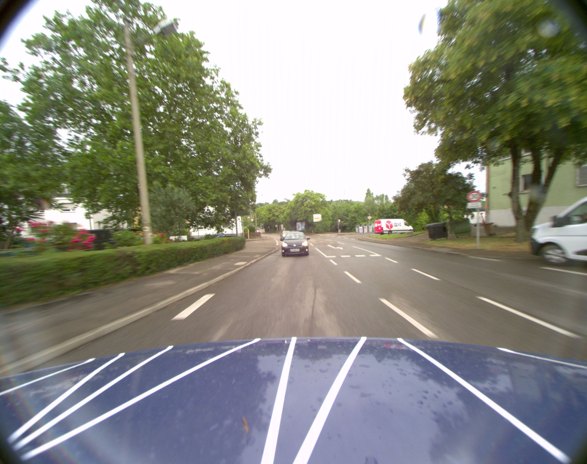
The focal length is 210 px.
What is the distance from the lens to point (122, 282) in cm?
655

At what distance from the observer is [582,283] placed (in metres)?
6.02

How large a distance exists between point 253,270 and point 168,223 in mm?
6251

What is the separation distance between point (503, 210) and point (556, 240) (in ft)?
46.6

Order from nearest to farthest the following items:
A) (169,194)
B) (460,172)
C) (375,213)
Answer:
(169,194) → (460,172) → (375,213)

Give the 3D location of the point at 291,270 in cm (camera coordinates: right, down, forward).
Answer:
(-14, 154, 882)

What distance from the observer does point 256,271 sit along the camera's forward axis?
8998mm

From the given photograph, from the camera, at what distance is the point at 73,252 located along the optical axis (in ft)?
19.7

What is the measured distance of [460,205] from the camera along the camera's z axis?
1356 centimetres

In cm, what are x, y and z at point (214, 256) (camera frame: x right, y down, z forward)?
(-468, 128, 1204)

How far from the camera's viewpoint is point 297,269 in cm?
869

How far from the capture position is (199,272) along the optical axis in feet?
28.1

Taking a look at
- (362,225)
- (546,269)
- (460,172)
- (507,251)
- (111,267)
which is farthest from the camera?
(362,225)

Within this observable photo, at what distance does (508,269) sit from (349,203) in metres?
57.8

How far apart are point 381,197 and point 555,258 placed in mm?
49885

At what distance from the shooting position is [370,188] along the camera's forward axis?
6847 centimetres

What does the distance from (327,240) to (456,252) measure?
682 inches

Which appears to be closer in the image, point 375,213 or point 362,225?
point 362,225

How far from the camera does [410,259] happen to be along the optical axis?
10311mm

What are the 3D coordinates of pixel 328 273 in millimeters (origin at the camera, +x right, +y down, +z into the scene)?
(1243, 1455, 7695)

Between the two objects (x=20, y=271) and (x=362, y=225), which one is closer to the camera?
(x=20, y=271)

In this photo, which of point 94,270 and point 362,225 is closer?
point 94,270

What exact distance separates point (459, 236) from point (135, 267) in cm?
1961
